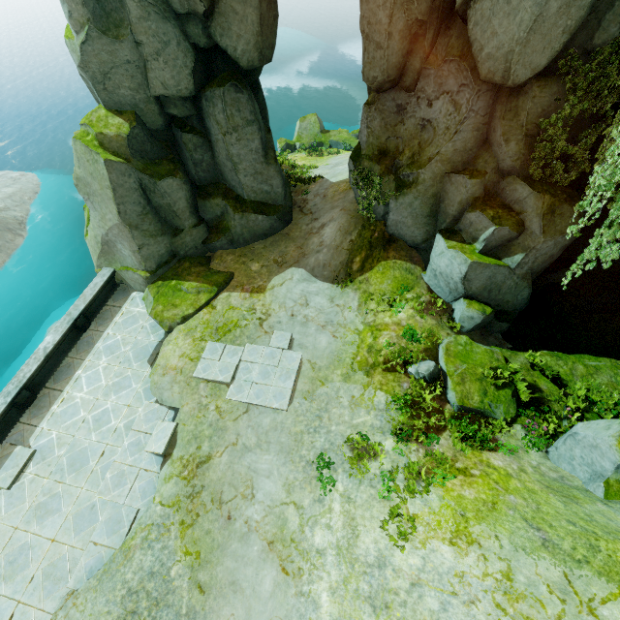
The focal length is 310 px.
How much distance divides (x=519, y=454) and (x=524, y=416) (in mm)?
1596

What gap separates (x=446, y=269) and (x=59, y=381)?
16.6 meters

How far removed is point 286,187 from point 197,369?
35.2ft

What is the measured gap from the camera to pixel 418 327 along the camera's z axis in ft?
38.7

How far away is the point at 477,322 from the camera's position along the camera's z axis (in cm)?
1127

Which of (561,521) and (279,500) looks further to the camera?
(279,500)

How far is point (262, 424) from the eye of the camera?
436 inches

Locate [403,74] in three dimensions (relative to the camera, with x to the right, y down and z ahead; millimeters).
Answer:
(3221, -8127, 10680)

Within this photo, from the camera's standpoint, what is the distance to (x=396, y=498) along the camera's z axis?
8.52 meters

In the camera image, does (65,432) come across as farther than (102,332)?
No

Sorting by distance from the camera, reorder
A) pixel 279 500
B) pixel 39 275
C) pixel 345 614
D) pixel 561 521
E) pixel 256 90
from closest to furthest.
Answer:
pixel 561 521, pixel 345 614, pixel 279 500, pixel 256 90, pixel 39 275

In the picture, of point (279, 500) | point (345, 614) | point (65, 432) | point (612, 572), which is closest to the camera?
point (612, 572)

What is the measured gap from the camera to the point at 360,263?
1378 centimetres

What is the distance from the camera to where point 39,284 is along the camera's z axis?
34.9 m

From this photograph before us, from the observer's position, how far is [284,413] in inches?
442

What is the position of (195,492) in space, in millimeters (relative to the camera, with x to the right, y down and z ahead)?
(-3697, 5881, 9984)

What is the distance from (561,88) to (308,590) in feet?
49.7

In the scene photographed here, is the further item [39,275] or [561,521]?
[39,275]

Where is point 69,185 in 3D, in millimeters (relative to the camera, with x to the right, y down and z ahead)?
(-36741, -18999, 47312)

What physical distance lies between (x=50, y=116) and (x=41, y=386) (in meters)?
92.4

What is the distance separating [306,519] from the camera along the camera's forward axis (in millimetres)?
9055

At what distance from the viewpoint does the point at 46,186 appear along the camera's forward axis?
4434 cm

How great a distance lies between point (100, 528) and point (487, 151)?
1753 cm
